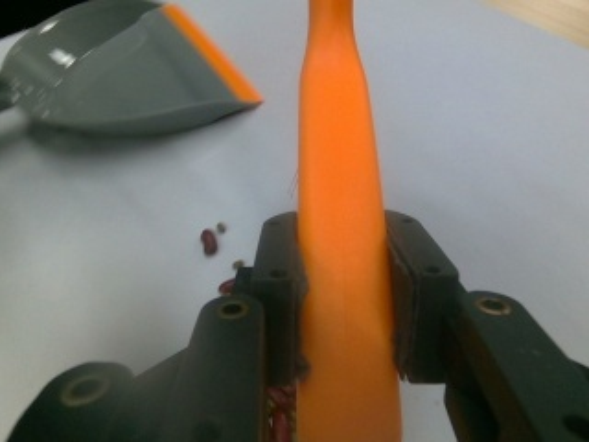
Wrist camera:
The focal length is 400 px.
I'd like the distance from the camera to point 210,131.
27.8 cm

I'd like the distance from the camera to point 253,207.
23.7 cm

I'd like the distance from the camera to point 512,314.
6.4 cm

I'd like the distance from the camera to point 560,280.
19.1 cm

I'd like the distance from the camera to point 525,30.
30.4 cm

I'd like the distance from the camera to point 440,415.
16.4 cm

